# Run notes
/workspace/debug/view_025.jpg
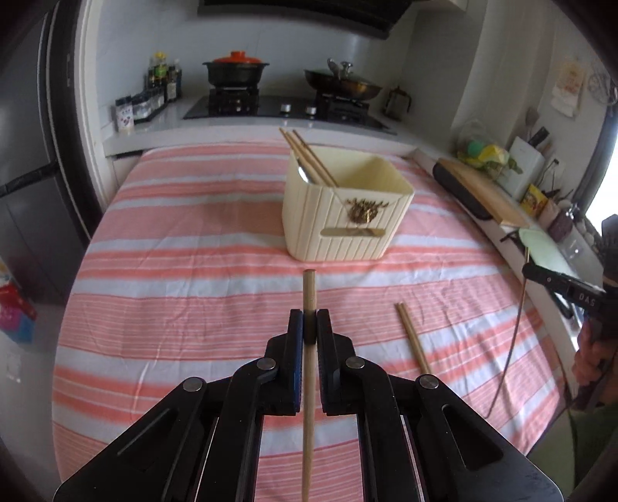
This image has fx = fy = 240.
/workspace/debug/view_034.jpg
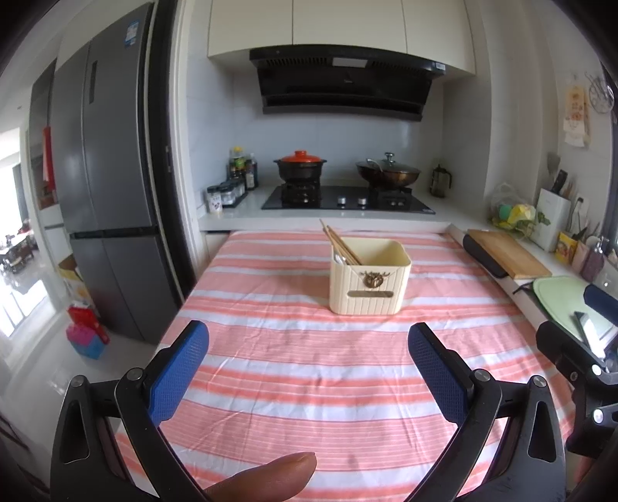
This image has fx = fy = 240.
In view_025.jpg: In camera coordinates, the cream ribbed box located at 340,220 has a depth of 295 mm.
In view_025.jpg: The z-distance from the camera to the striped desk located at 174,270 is 287 mm.
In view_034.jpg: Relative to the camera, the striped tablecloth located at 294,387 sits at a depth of 346 mm.
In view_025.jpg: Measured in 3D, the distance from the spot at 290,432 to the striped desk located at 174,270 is 245 mm.
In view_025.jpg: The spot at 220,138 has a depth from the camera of 567 mm.
